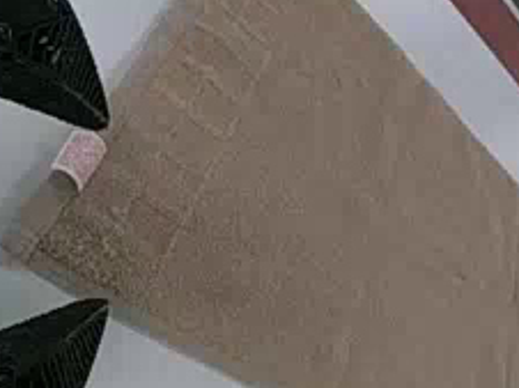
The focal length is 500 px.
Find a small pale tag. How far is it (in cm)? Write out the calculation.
Position in the image: (81, 152)
Endpoints: (65, 147), (95, 168)
Apparent size = sqrt((95 - 65)^2 + (168 - 147)^2) = 37 px
Real size: about 1.8 cm
Distance from the camera = focal length * real size / apparent size = 500 * 1.8 / 37 = 24.3 cm
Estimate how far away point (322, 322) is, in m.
0.352
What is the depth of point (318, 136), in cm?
38.9
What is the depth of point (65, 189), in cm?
25.9
